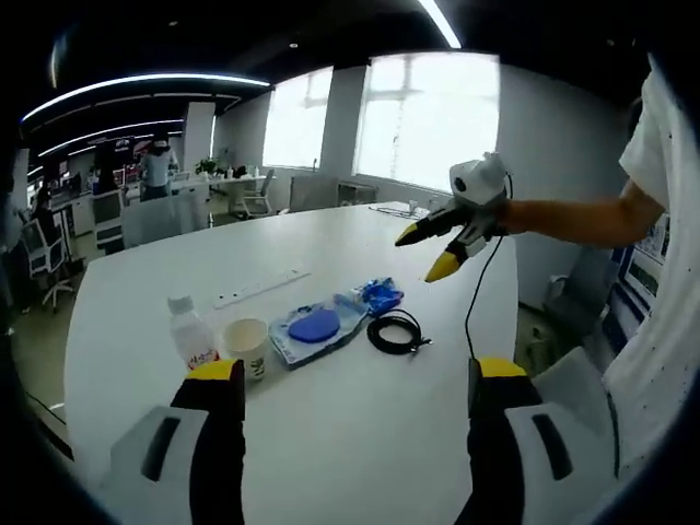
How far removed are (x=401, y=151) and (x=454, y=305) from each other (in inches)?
95.02

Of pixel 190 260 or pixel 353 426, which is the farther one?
pixel 190 260

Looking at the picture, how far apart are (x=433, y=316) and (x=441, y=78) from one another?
9.101 feet

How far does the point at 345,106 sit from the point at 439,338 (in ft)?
10.760

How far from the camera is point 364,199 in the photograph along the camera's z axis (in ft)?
8.548

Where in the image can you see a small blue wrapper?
[381, 293]

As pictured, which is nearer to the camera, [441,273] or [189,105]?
[441,273]

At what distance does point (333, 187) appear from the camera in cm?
222.6

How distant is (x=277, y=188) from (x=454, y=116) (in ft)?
10.451

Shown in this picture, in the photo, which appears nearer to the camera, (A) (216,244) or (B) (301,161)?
(A) (216,244)

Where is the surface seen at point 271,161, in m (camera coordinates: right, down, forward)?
(-1.662, -1.943, 4.030)

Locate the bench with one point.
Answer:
[443, 246]

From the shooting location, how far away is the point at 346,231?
106.8 cm

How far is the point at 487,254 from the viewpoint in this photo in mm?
1046

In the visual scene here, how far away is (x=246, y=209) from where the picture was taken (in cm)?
267.4

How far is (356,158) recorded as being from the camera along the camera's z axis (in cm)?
287.2

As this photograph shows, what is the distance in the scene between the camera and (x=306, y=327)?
16.61 inches

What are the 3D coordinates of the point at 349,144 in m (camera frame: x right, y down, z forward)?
(-0.091, -1.570, 2.869)

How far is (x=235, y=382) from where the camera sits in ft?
0.255
